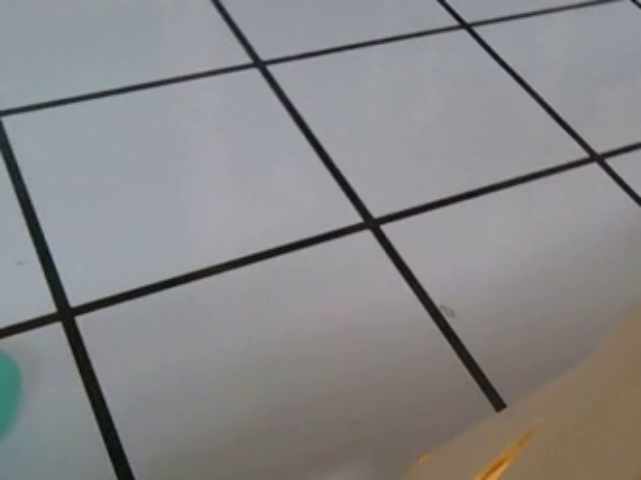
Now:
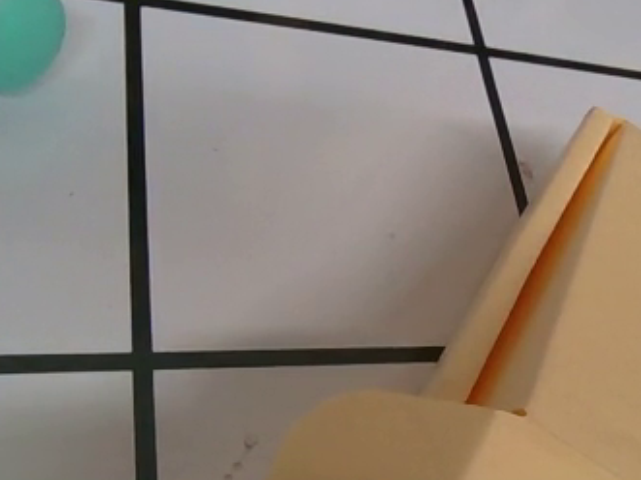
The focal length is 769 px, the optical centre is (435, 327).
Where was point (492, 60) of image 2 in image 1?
[385, 228]
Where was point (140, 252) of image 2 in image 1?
out of view
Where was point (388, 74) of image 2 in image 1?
[301, 281]
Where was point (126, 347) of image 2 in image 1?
out of view
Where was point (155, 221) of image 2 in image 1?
out of view
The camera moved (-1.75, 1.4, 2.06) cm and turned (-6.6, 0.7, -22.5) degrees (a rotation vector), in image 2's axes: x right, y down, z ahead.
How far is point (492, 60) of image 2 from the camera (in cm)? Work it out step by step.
Match in image 1: (385, 228)
Lens distortion: small
Corrected for the turn = (385, 228) rotated by (6.6, -0.7, 22.5) degrees = (435, 125)
Disparity in y = 125 − 60 = 65 px
Pixels from centre = 125 − 327 = -202 px
Depth = (focal length × move down − pixels from centre × move ahead) / disparity = (769 × 1.4 − (-202) × 2.06) / 65 = (1076.6 − (-416.12)) / 65 = 1492.72 / 65 = 23.0 cm
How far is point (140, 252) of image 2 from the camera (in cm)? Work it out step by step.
Match in image 1: out of view, so can't triangulate
Estimated depth ≈ 16.5 cm
